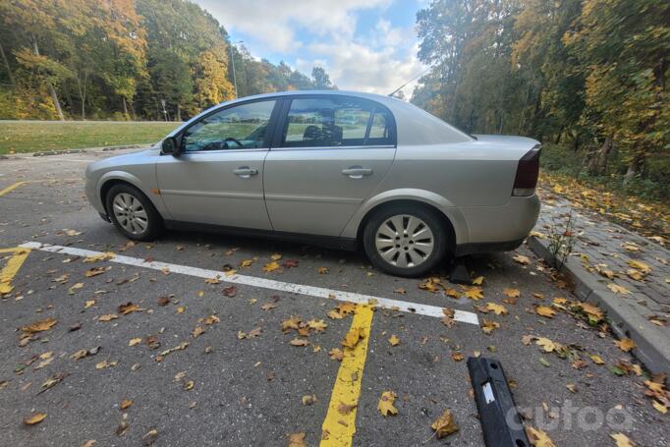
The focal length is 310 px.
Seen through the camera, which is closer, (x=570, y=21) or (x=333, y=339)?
(x=333, y=339)

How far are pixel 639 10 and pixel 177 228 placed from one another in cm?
770

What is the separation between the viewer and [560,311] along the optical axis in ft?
8.38

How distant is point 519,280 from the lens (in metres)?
3.01

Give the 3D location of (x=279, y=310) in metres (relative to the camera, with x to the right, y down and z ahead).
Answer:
(-0.46, 0.72, 2.54)

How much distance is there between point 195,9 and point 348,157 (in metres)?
63.6

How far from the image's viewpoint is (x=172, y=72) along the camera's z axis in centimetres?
4203

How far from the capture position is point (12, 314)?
8.15 feet

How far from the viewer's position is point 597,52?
20.2ft

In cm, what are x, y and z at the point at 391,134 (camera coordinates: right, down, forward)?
(51, -81, 279)

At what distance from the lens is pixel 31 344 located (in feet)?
7.14

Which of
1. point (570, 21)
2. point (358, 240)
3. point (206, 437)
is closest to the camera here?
point (206, 437)

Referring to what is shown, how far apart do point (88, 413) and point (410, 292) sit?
2344 mm

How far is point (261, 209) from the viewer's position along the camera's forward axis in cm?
321

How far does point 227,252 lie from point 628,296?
3848 millimetres

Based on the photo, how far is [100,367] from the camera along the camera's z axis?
1983 millimetres

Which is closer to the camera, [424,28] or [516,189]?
[516,189]

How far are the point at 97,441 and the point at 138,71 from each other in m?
44.9

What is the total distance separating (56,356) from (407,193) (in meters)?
2.84

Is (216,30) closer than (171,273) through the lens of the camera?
No

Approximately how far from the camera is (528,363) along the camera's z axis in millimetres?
2018

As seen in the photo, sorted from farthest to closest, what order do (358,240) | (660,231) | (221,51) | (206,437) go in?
(221,51), (660,231), (358,240), (206,437)

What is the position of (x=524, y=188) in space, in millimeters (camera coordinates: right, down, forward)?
(1569, -293, 2559)
